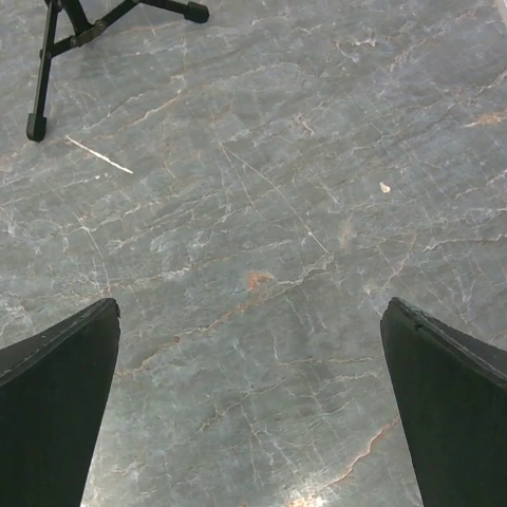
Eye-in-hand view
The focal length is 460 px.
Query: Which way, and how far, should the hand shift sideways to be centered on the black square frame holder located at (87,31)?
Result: Left by 14.5 cm
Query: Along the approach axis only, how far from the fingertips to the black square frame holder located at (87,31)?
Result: About 32.0 cm
